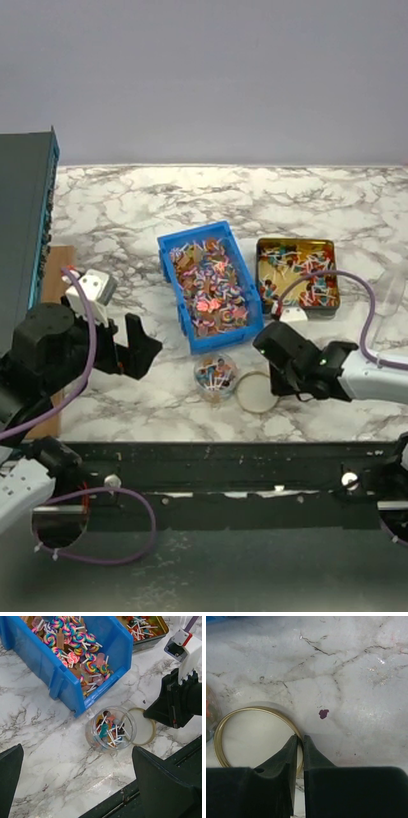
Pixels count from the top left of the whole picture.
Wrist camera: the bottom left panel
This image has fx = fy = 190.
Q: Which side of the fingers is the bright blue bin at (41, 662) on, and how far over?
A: left by 6.6 cm
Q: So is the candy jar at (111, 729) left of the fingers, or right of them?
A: right
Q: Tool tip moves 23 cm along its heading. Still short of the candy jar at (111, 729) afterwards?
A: no
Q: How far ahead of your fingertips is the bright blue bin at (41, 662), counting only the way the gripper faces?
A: 19.8 cm
